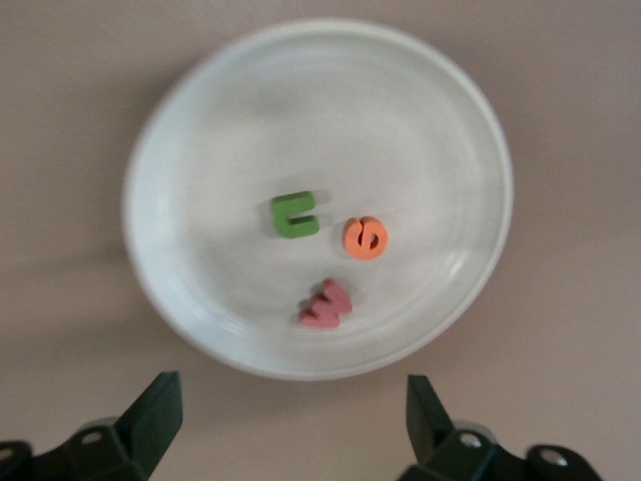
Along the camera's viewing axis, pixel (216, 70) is 16.4 centimetres out.
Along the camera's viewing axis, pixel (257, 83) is 17.8 centimetres out.
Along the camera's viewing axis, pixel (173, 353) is 25.4 centimetres out.
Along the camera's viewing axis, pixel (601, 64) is 20.3 centimetres out.
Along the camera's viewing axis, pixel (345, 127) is 19.6 centimetres out.
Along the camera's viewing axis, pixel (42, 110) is 18.1 centimetres out.
